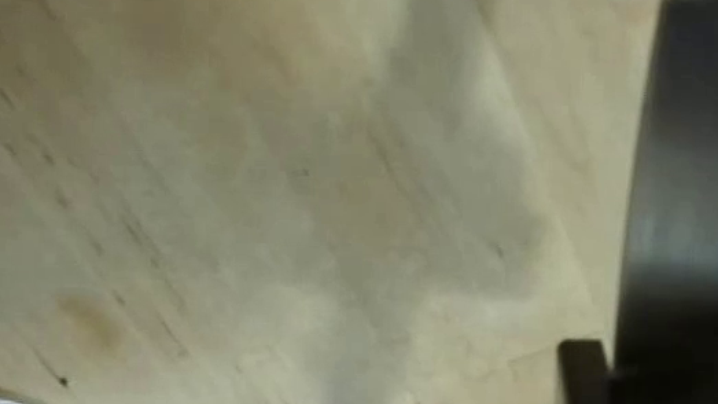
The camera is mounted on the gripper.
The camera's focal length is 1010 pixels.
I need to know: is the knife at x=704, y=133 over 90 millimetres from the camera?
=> yes
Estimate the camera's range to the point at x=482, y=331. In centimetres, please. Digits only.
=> 21.8
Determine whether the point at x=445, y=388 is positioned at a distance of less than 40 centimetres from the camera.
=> yes
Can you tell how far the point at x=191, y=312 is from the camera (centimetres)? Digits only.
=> 21.9
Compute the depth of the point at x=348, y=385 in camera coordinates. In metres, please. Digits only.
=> 0.227
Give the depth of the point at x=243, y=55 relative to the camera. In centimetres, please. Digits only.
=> 19.2
